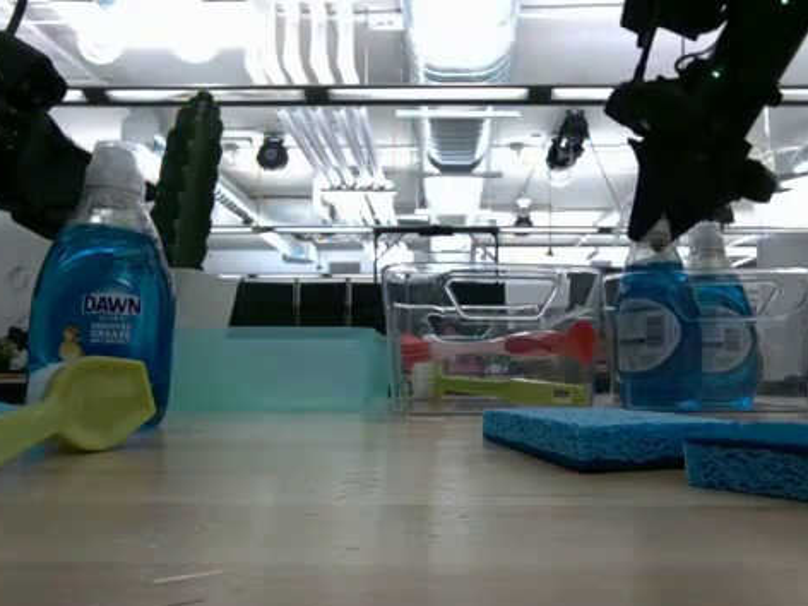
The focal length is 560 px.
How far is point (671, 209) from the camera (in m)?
0.480
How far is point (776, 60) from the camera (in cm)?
40.6
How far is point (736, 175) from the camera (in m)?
0.486
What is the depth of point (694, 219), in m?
0.463
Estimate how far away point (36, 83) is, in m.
0.394
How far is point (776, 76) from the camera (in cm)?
41.2
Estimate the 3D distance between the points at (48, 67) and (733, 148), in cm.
50.9
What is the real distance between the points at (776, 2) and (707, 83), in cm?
6.5
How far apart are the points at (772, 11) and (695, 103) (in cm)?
7.5
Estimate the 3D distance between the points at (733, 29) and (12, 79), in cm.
50.9
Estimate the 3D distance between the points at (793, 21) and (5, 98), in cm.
55.0
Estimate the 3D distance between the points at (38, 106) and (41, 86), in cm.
1.7
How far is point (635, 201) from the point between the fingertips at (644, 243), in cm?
4.1
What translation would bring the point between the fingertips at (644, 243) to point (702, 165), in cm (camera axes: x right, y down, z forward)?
4.8, -6.6, -0.3
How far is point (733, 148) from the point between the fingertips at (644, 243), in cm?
9.7
